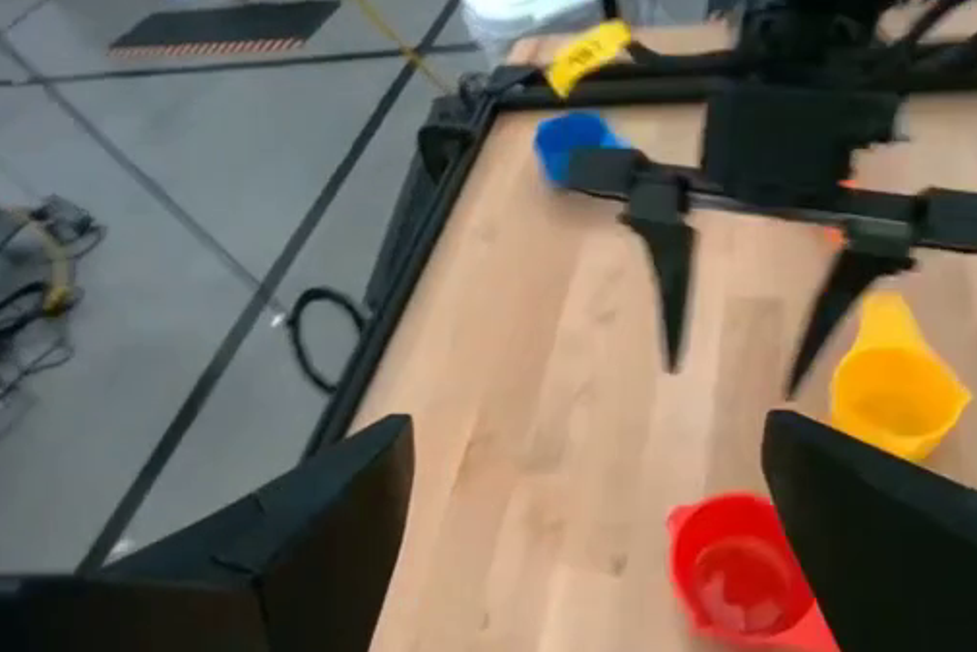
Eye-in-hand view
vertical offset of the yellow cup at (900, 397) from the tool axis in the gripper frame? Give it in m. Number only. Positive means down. 0.128
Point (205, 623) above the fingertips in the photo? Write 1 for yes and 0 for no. 0
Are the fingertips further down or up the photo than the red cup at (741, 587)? up
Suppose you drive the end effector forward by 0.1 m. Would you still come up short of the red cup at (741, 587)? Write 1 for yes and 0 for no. 1
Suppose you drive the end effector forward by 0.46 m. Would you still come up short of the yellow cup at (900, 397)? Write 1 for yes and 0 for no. 0
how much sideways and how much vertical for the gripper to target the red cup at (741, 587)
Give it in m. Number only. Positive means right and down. 0.112, 0.223
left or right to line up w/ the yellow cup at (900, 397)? right
